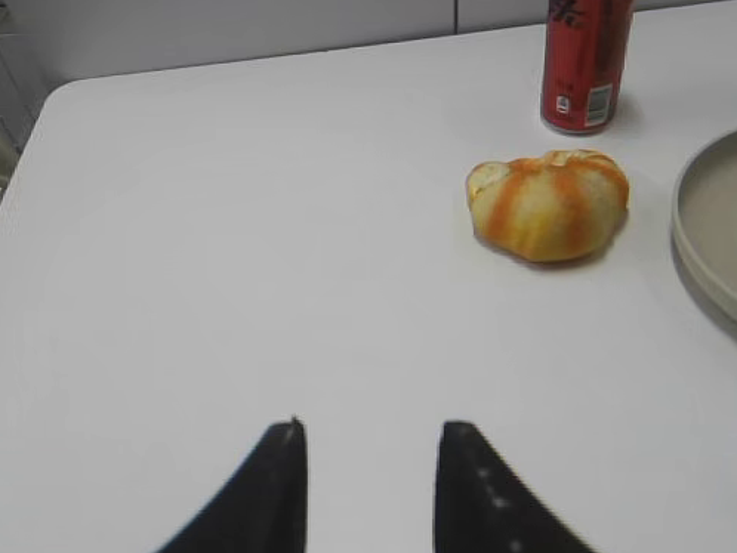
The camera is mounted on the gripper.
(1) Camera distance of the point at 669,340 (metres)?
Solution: 0.390 metres
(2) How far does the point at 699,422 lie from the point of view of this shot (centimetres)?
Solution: 35.6 centimetres
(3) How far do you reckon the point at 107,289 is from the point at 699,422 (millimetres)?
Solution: 350 millimetres
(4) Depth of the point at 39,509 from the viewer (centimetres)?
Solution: 36.6 centimetres
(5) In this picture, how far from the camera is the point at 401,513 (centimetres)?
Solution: 34.2 centimetres
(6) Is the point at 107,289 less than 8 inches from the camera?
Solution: no
